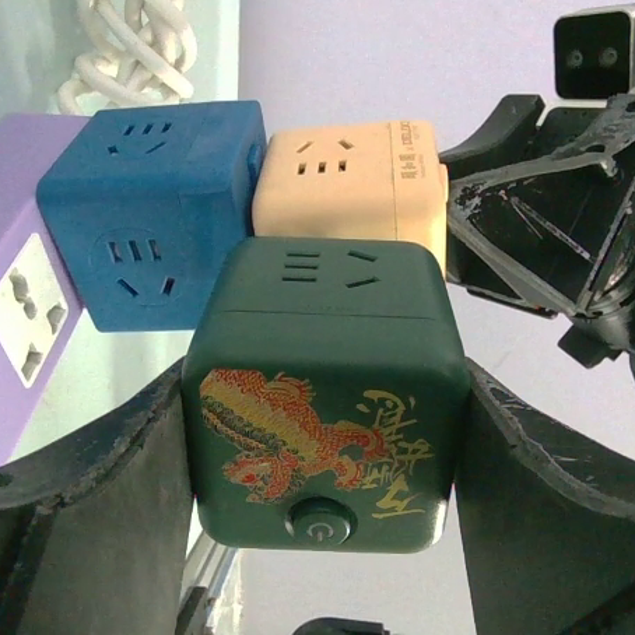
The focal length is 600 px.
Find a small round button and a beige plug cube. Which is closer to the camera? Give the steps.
Small round button: at (319, 526), depth ≈ 12.2 cm
Beige plug cube: at (353, 183), depth ≈ 18.5 cm
Depths: 12.2 < 18.5
Closer to the camera: small round button
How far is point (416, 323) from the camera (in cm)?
12.1
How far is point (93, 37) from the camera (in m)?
0.256
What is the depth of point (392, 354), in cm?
11.3
